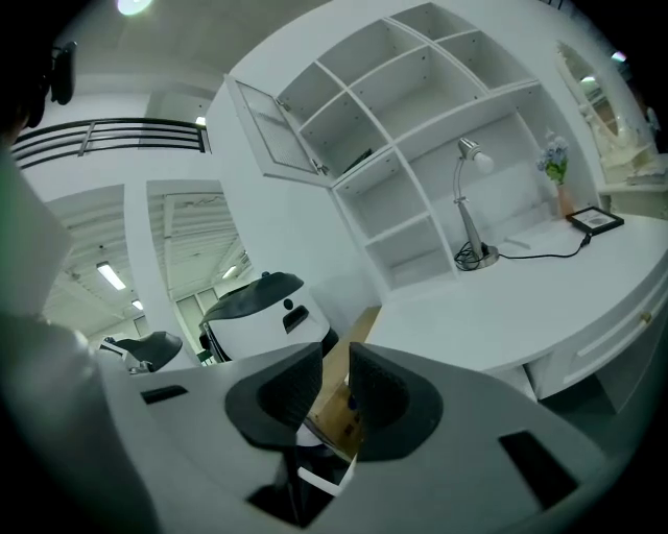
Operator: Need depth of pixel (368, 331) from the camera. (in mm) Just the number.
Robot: 619
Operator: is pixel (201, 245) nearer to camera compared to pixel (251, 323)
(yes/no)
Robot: no
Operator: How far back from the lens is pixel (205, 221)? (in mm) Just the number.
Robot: 2310
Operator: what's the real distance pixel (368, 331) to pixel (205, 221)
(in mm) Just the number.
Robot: 3137
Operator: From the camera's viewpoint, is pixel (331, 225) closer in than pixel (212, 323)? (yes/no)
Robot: no
